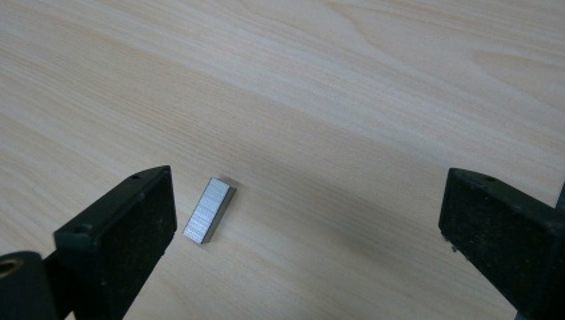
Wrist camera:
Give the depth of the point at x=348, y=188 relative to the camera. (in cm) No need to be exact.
Around 15 cm

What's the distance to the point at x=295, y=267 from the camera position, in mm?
Around 149 mm

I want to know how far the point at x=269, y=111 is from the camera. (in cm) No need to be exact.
Around 17 cm

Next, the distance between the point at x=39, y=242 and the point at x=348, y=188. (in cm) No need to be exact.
Around 19 cm

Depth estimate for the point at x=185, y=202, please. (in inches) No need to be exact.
Around 7 in

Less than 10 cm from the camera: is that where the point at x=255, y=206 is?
No

